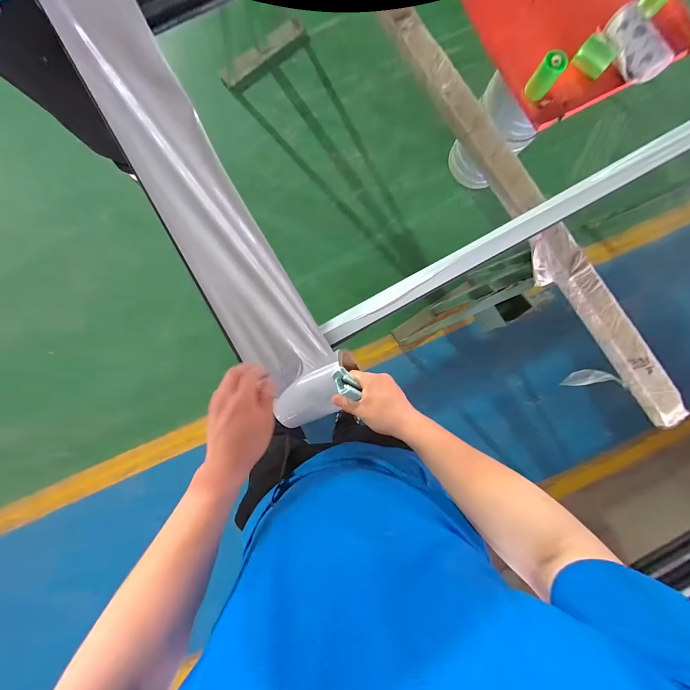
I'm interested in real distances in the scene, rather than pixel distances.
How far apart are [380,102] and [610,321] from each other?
1.41 metres

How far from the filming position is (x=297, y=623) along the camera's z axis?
22.3 cm

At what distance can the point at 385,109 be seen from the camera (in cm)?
144.4

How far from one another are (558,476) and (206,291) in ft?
6.38

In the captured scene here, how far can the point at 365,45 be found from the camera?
1549mm

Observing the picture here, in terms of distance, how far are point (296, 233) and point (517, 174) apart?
111.2 centimetres

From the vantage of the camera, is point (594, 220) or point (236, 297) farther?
point (594, 220)

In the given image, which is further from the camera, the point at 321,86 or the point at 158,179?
the point at 321,86

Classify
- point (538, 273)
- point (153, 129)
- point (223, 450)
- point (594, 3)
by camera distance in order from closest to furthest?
1. point (223, 450)
2. point (153, 129)
3. point (538, 273)
4. point (594, 3)

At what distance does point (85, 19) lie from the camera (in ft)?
1.66

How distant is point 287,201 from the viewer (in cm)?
150.4

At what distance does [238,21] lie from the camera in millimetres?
1309

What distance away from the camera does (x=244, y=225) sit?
0.50 m

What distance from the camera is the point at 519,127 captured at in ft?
3.66

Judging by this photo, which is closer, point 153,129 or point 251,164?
point 153,129

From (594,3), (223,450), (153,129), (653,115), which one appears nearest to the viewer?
(223,450)

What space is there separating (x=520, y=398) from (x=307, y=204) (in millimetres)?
1403

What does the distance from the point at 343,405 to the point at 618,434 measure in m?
1.73

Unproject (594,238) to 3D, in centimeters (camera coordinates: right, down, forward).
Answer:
(127.5, -54.7, 156.9)

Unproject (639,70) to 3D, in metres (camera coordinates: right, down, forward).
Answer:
(0.756, -0.706, 0.787)

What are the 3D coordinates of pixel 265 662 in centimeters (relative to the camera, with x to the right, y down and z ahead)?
(-5.2, 20.8, 20.0)

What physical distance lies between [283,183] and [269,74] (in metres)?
0.54

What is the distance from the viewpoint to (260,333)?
0.52m
